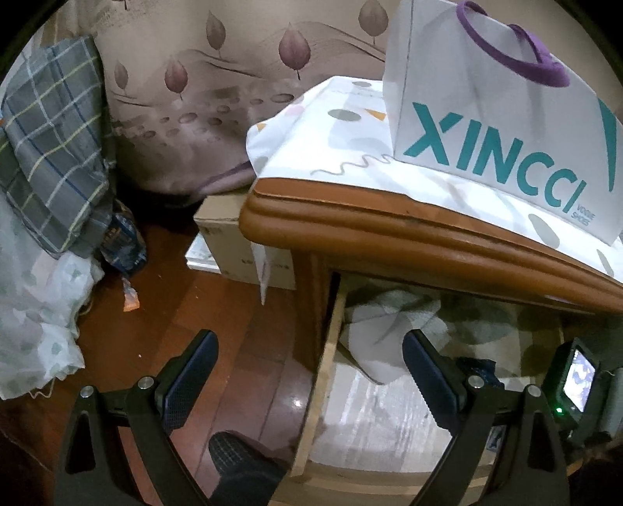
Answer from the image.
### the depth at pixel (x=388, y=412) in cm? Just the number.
23.1

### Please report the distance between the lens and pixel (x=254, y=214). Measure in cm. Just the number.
12.5

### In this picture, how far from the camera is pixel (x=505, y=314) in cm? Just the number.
28.5

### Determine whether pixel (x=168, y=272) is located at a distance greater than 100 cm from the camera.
No

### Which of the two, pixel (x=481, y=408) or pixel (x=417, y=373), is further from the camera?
pixel (x=417, y=373)

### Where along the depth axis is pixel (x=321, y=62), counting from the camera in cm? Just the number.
32.6

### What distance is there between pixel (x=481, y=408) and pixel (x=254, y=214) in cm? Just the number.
13.2

